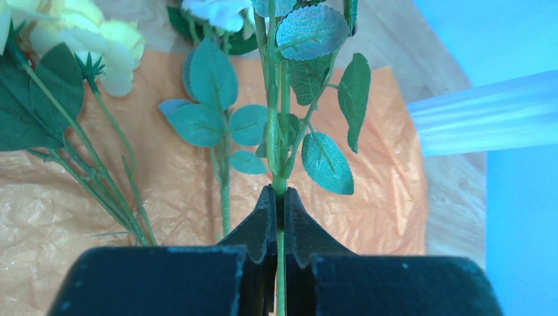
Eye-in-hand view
* **estimated 3D distance, the spot at pixel (512, 25) to the spot at pixel (272, 45):** 666 millimeters
* **camera range to the spot at pixel (477, 144):** 339 millimeters
* **the spot at pixel (326, 178) to the spot at pixel (477, 144) straight line:** 302 millimeters
* **lens-to-spot at pixel (272, 45) distance:** 109 millimeters
* **sensor-to-spot at pixel (448, 14) distance:** 550 millimeters
* **the spot at pixel (412, 243) camera range:** 400 millimeters
